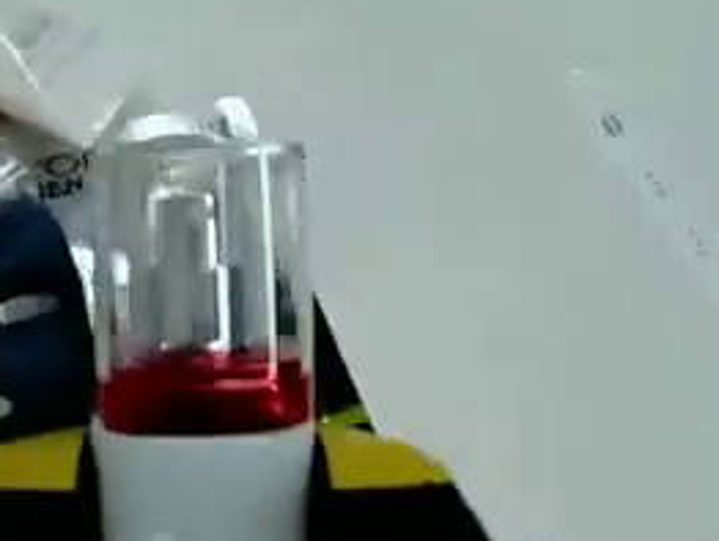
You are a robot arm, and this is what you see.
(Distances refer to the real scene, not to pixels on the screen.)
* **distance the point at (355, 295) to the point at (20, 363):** 5 inches.
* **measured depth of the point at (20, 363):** 6 inches.
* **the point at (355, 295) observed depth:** 8 inches.
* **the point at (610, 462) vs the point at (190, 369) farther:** The point at (610, 462).
